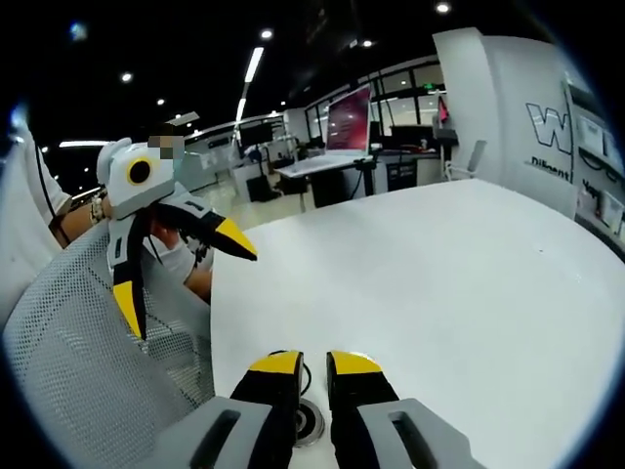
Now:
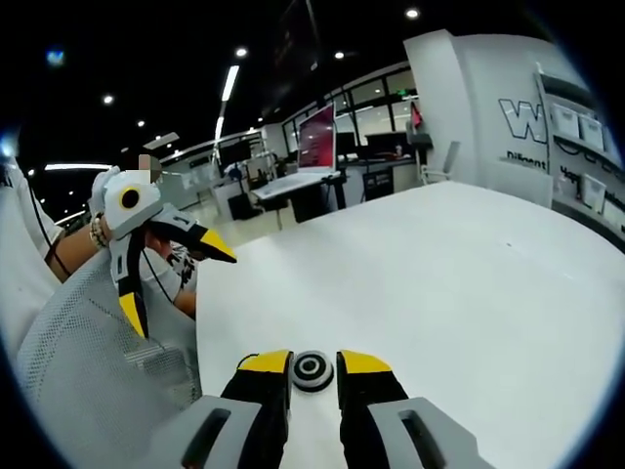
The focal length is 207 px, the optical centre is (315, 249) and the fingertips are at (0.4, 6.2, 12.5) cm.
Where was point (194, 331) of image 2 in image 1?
[208, 317]
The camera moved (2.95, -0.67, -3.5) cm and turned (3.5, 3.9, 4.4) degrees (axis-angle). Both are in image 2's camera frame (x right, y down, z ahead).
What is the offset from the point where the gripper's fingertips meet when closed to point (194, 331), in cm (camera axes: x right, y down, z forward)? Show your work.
Same point in image 1: (208, 317)
Lens distortion: too large to triangulate
Depth ≈ 26.6 cm
Right of the camera ≈ -18.9 cm
Down from the camera ≈ 12.9 cm
From the fingertips = (right, down, depth) - fingertips = (-18.9, 12.9, 26.6) - (0.4, 6.2, 12.5) = (-19.3, 6.7, 14.1) cm
Between the fingers? no
